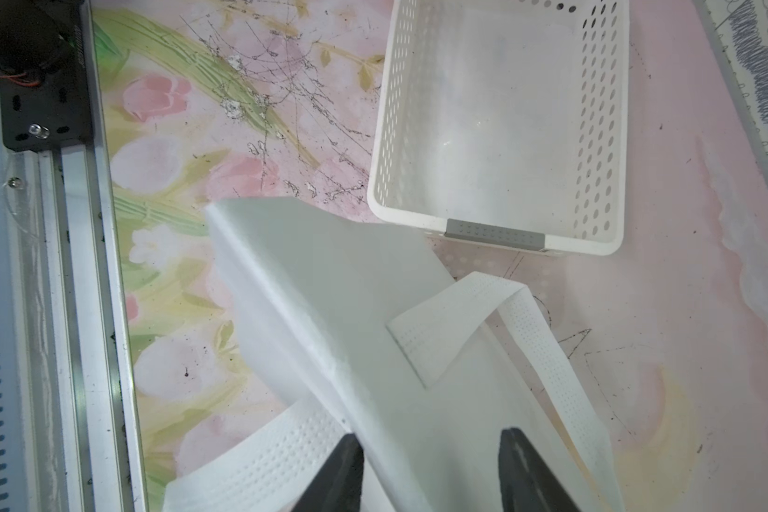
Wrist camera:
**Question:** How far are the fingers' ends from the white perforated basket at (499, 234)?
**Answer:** Close to 7.2 inches.

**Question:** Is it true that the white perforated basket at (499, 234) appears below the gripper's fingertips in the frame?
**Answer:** No.

